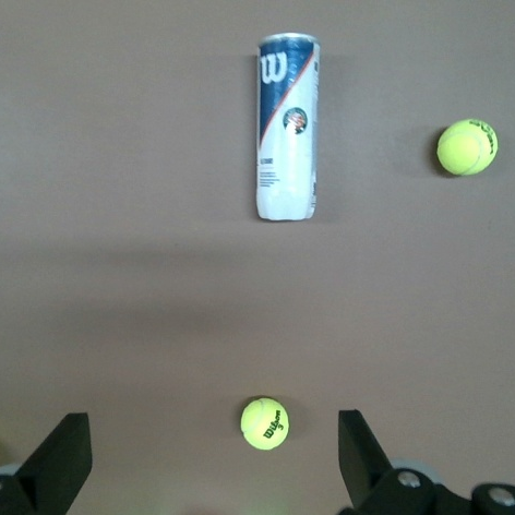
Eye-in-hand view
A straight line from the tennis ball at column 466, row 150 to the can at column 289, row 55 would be 24 centimetres long.
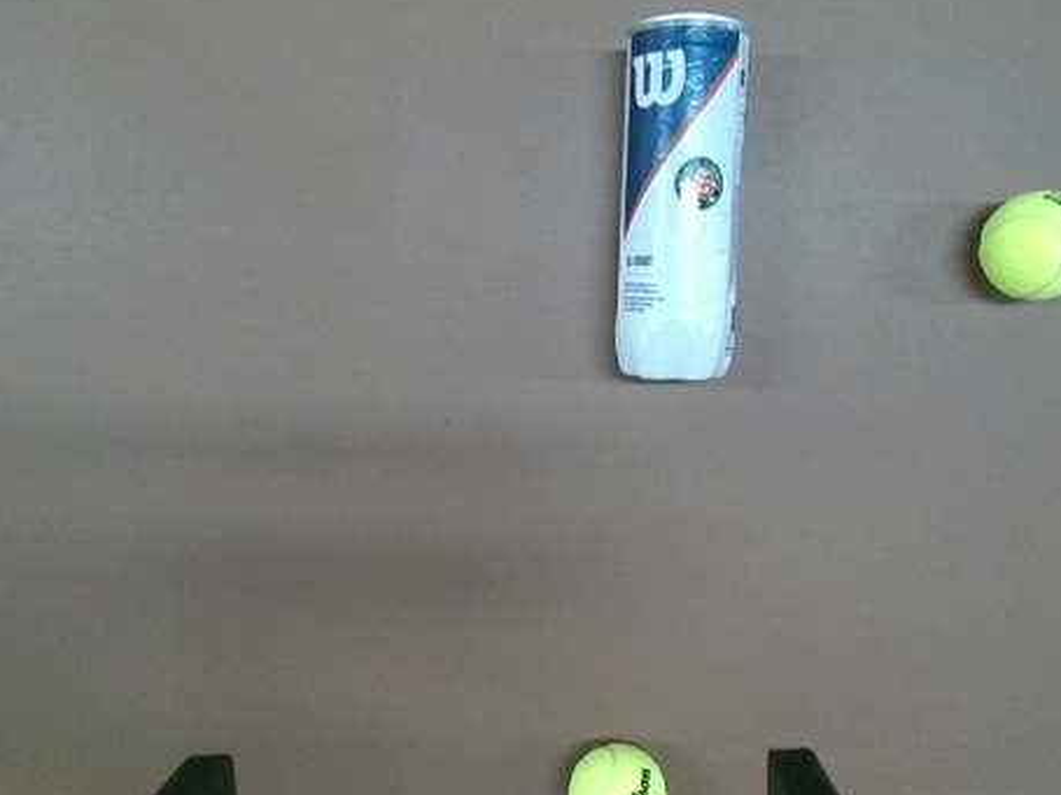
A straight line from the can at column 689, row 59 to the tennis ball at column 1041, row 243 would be 24 centimetres long.
